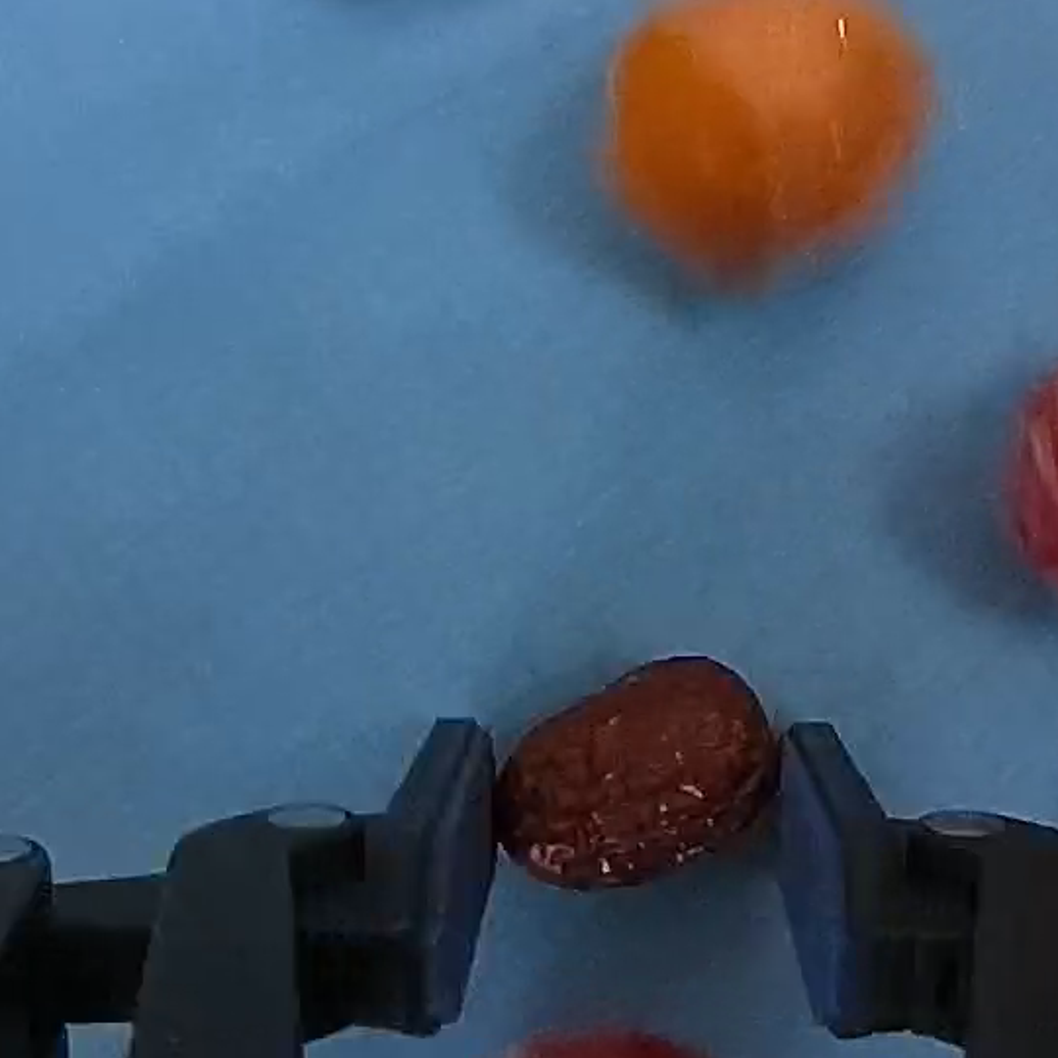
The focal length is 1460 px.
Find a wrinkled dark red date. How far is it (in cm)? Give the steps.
Position in the image: (641, 772)
Edges: (590, 692), (682, 869)
Apparent span = √((682 - 590)² + (869 - 692)²) = 199 px
True span ≈ 2.0 cm
Distance = focal length · true span / apparent span = 1460 · 2.0 / 199 = 14.7 cm
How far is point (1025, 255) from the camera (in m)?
0.175
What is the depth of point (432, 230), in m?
0.177
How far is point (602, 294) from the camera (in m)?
0.175
